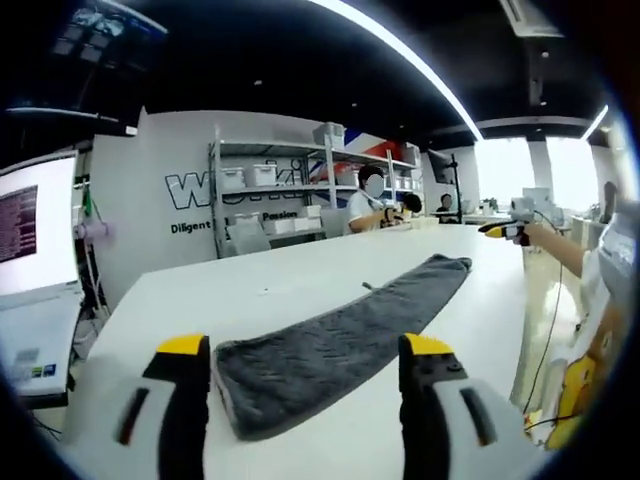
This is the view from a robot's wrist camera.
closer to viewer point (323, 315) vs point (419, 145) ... point (323, 315)
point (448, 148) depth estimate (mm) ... 4615
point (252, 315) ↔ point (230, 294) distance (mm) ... 171
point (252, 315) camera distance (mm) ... 436
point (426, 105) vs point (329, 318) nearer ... point (329, 318)
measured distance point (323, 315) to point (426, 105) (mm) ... 4607
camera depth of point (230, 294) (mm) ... 568
